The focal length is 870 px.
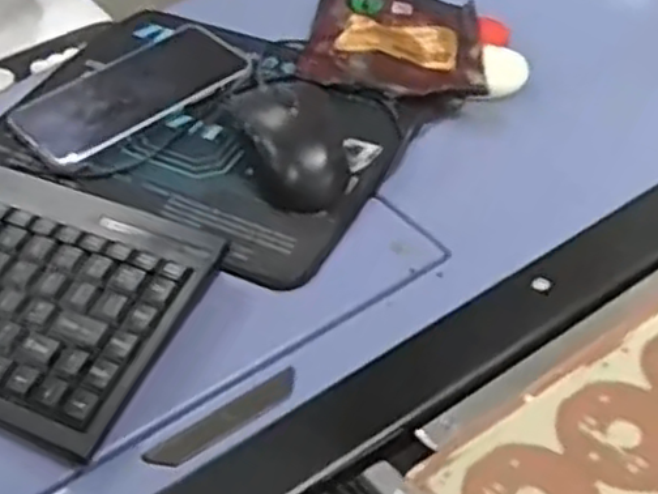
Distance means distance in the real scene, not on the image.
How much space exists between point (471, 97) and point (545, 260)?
0.503ft

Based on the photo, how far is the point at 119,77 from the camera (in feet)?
1.931

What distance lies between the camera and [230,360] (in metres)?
0.438

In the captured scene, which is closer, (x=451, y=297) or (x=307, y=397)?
(x=307, y=397)

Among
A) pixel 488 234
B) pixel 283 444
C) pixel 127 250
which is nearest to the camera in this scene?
pixel 283 444

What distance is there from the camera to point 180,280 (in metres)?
0.442

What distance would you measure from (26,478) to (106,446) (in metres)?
0.040

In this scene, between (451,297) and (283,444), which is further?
(451,297)

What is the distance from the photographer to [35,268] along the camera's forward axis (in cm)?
44.7

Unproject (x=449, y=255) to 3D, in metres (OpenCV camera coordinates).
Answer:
(0.065, 0.005, 0.499)

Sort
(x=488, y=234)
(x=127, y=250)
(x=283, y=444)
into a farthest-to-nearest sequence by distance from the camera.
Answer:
(x=488, y=234) > (x=127, y=250) > (x=283, y=444)

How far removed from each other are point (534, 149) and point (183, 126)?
22.1 centimetres

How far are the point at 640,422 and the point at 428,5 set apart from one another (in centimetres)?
36.4

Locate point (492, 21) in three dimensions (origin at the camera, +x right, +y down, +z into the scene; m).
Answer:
(0.118, -0.166, 0.684)

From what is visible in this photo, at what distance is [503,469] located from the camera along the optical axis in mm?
404

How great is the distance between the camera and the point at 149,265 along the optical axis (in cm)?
45.0

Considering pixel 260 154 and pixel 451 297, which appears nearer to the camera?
pixel 451 297

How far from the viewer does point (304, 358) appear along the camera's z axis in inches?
17.53

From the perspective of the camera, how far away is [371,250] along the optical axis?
0.498 m

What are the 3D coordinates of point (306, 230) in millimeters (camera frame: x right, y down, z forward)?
(-14, -9, 510)

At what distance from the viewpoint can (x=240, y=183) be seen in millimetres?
536

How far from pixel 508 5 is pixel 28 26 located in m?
0.638

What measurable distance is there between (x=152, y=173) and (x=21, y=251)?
0.114 metres
